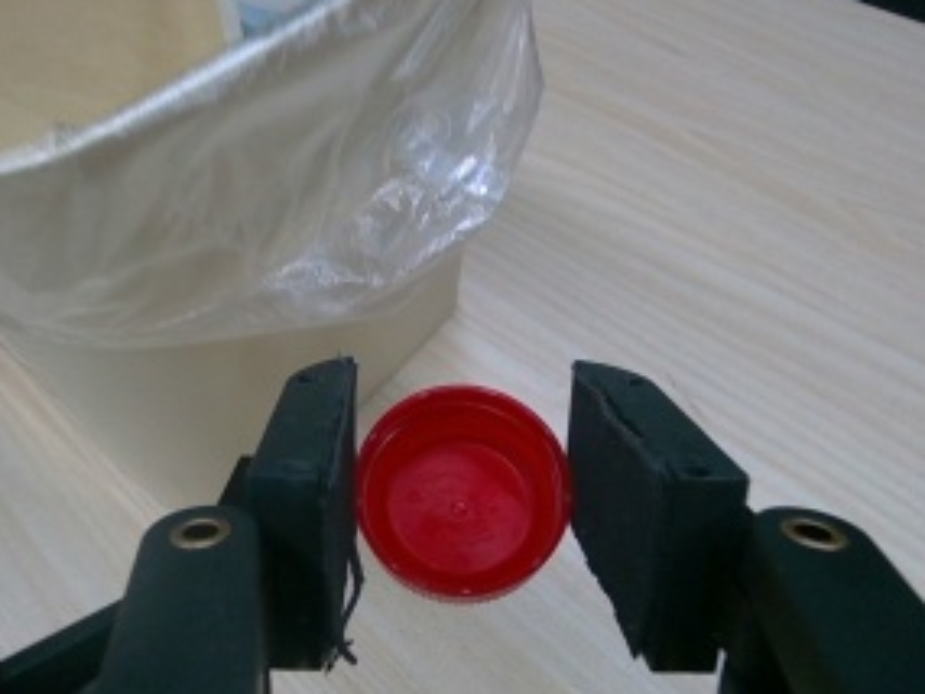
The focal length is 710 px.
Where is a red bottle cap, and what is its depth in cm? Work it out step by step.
Position in the image: (462, 494)
Edges: (464, 387), (464, 601)
Apparent span = 601 − 387 = 214 px
True span ≈ 2.9 cm
Depth = focal length × true span ÷ apparent span = 710 × 2.9 ÷ 214 = 9.6 cm
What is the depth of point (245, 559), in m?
0.065
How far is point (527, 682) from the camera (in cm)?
19.5
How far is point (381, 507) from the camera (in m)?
0.097
